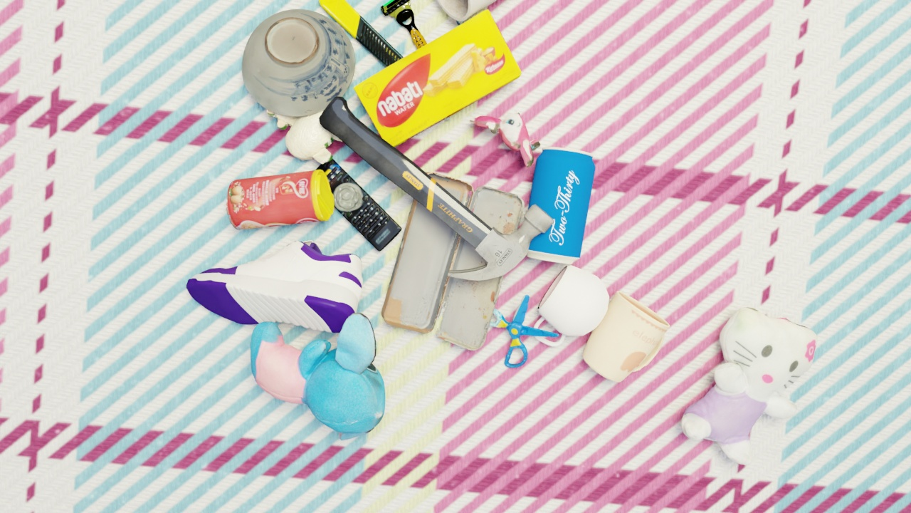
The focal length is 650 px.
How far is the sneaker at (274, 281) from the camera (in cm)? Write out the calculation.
Opposite edges: (187, 281), (360, 297)
True span across the line of sight ~ 22.7 cm
Span in the image = sqrt((360 - 187)**2 + (297 - 281)**2) = 174 px
Distance = focal length * true span / span in the image = 650 * 22.7 / 174 = 84.8 cm
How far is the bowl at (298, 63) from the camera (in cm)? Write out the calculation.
Opposite edges: (241, 63), (355, 63)
True span across the line of sight ~ 14.5 cm
Span in the image = 355 - 241 = 114 px
Distance = focal length * true span / span in the image = 650 * 14.5 / 114 = 82.7 cm
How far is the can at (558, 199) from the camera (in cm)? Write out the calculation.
Opposite edges: (567, 150), (549, 261)
True span across the line of sight ~ 15.1 cm
Span in the image = sqrt((567 - 549)**2 + (261 - 150)**2) = 112 px
Distance = focal length * true span / span in the image = 650 * 15.1 / 112 = 87.6 cm
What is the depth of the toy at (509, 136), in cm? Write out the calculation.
Opposite edges: (475, 117), (533, 163)
True span across the line of sight ~ 9.8 cm
Span in the image = sqrt((533 - 475)**2 + (163 - 117)**2) = 74 px
Distance = focal length * true span / span in the image = 650 * 9.8 / 74 = 86.1 cm
